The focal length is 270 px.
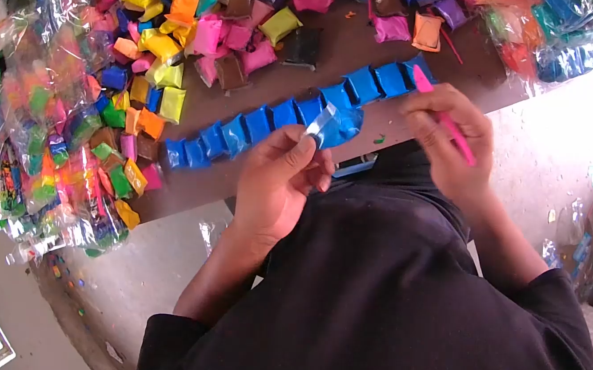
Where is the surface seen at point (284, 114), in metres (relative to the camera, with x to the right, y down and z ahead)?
(-0.019, -0.105, 0.401)

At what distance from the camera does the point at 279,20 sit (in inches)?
14.67

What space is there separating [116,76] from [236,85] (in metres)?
0.264

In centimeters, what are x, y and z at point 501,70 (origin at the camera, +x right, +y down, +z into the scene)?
(35.0, -18.7, 33.7)

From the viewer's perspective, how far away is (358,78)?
0.371 meters

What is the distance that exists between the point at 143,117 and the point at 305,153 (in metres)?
0.378

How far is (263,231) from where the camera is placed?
0.293 metres

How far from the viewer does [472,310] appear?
18.3 centimetres

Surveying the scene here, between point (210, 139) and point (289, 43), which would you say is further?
point (210, 139)

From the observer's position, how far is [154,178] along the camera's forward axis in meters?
0.494

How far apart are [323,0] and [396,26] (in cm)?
11.7

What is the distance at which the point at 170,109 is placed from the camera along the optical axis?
44.8 cm

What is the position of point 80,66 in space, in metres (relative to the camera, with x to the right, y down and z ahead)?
(-0.435, -0.223, 0.377)

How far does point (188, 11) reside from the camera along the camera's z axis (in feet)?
1.177

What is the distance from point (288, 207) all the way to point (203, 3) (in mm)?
365

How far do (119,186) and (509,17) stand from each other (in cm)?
76.4

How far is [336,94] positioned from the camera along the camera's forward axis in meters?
0.379

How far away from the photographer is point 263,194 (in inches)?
10.62

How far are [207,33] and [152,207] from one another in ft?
1.183
